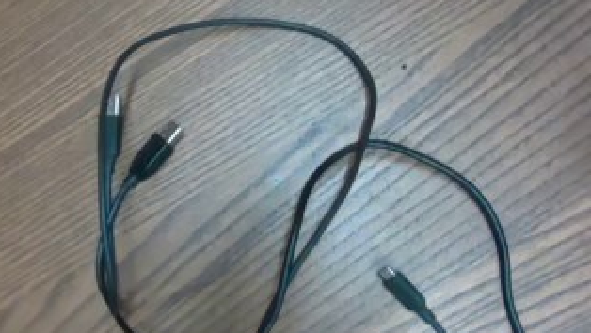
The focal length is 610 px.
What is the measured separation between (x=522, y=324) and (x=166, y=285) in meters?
0.207

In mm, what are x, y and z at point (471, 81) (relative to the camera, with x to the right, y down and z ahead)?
(101, -49, 383)

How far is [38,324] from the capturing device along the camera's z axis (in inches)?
14.16

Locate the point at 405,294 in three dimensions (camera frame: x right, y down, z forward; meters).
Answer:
(0.062, 0.074, 0.362)

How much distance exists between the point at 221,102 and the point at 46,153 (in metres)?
0.117

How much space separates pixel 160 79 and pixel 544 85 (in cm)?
22.7

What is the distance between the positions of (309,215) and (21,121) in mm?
194

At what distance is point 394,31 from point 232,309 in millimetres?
193

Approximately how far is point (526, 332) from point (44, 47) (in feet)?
1.116

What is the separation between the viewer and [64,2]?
0.390m

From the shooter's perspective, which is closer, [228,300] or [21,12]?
[228,300]

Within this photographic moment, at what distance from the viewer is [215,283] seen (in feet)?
1.197

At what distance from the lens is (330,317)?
36.3cm

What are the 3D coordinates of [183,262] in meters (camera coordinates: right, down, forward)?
(-0.069, 0.059, 0.366)

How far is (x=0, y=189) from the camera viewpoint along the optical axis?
372mm

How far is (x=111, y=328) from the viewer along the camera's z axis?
36.0 centimetres

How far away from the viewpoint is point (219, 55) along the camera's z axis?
38.5 centimetres

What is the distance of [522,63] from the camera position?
38.5 cm

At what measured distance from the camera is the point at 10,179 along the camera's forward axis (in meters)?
0.373
